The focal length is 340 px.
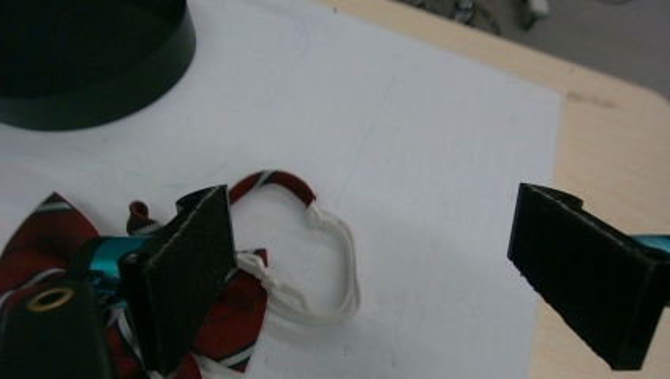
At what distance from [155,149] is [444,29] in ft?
0.92

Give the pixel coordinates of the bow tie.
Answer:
(49, 229)

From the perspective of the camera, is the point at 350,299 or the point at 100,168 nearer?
the point at 350,299

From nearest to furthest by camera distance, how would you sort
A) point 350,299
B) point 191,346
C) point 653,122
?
point 191,346 < point 350,299 < point 653,122

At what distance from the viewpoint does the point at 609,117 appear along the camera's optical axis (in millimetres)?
293

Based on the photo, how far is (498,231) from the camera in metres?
0.21

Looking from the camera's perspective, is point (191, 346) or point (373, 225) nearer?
point (191, 346)

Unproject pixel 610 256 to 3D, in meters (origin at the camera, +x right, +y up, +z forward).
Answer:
(0.054, -0.013, 0.067)

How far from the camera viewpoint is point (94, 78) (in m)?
0.23

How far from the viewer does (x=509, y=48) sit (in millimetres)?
326

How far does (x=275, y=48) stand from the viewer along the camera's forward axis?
0.869 feet

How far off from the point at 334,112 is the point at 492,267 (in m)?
0.14

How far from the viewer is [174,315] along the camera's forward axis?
69mm

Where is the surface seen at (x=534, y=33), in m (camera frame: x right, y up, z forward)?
(0.828, 0.642, 1.410)

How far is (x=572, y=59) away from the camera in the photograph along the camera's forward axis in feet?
4.44

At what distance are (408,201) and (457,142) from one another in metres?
0.06

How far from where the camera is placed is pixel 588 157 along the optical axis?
26.9 centimetres

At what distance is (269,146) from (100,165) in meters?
0.10
